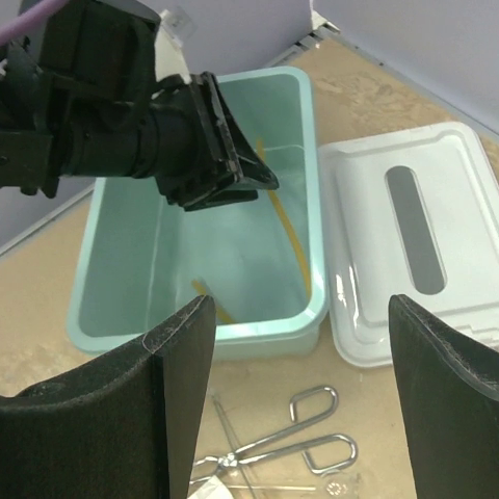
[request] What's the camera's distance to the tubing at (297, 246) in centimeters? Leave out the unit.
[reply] 52
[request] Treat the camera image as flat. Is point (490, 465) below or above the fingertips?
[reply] Below.
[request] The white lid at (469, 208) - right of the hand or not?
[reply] Yes.
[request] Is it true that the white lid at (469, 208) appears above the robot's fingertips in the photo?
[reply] Yes.
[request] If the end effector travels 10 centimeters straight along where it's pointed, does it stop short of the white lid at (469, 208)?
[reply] Yes.
